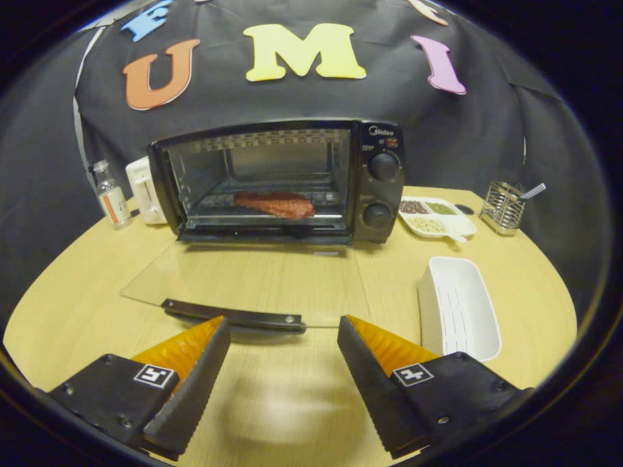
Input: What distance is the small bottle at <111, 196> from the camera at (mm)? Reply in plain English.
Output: From where the picture was taken, the small bottle at <111, 196> is about 353 millimetres away.
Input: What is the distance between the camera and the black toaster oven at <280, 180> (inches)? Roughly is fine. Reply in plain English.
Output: From where the picture was taken, the black toaster oven at <280, 180> is about 19 inches away.
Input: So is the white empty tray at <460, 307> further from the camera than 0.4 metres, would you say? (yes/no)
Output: no
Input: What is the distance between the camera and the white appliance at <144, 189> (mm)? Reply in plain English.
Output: The white appliance at <144, 189> lies at roughly 348 millimetres from the camera.
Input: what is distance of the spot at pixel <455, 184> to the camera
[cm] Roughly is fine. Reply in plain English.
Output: The distance from the camera to the spot at pixel <455, 184> is 66 centimetres.
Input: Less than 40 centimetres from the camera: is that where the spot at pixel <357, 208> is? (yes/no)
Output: yes
